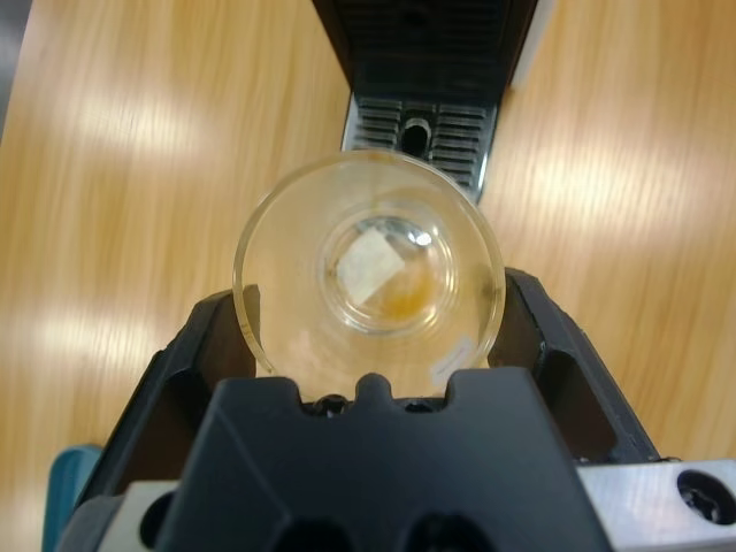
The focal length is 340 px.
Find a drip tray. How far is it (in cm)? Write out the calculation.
Location: (445, 135)
Endpoints: (346, 127), (487, 154)
Span in the image = sqrt((487 - 346)**2 + (154 - 127)**2) = 144 px
Physical span ~ 8.1 cm
Distance = focal length * physical span / span in the image = 340 * 8.1 / 144 = 19.1 cm
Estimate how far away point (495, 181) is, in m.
0.20
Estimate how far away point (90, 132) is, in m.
0.26
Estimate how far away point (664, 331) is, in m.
0.19
